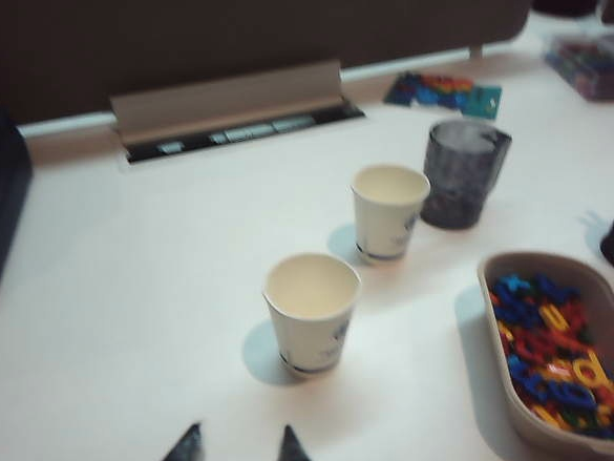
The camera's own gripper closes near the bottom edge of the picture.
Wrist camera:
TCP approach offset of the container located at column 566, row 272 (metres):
0.311
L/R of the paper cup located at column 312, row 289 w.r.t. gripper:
right
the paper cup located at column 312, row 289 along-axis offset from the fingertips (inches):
10.8
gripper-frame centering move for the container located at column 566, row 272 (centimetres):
right: 26.0, down: 14.7
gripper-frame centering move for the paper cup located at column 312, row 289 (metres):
right: 0.028, down: 0.143
